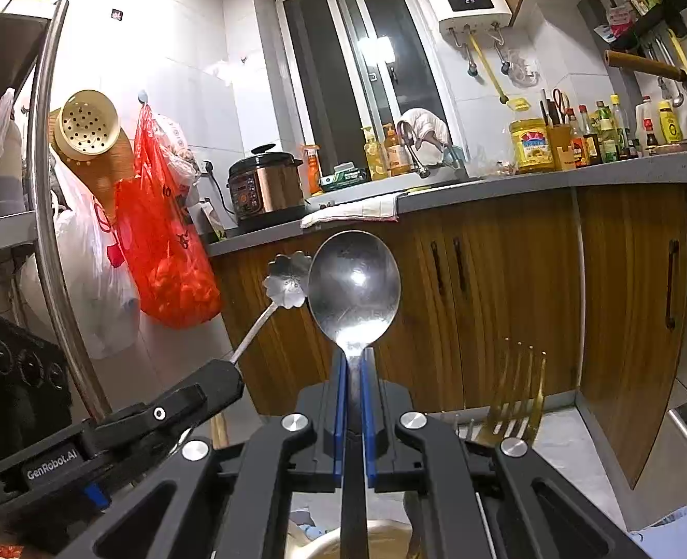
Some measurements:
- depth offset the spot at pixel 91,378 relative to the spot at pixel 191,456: 24.9 cm.
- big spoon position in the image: 354,287
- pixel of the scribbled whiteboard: No scribbled whiteboard visible.
